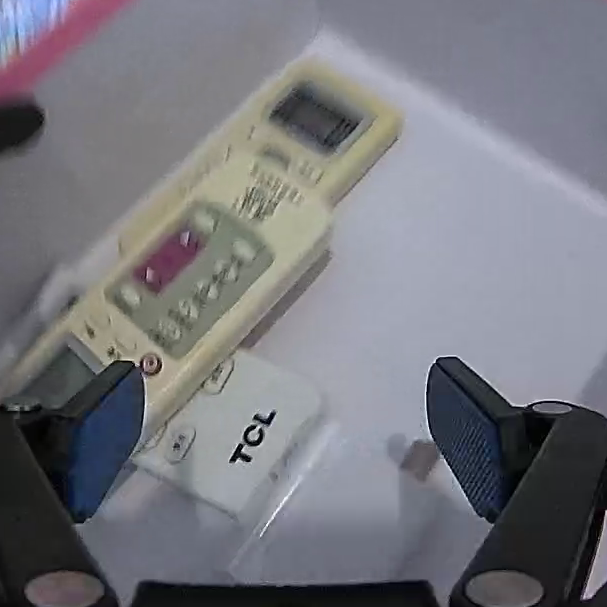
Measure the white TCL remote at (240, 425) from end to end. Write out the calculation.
Real size: about 5.8 cm
Opposite edges: (194, 498), (278, 367)
Size in the image = sqrt((278 - 194)^2 + (498 - 367)^2) = 156 px
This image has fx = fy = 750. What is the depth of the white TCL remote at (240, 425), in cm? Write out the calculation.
Distance from the camera = focal length * real size / size in the image = 750 * 5.8 / 156 = 27.9 cm
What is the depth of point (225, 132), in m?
0.328
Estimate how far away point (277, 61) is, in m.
0.365
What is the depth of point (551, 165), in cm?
31.2
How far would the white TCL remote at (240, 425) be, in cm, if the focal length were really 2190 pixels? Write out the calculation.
Distance from the camera = focal length * real size / size in the image = 2190 * 5.8 / 156 = 81.4 cm
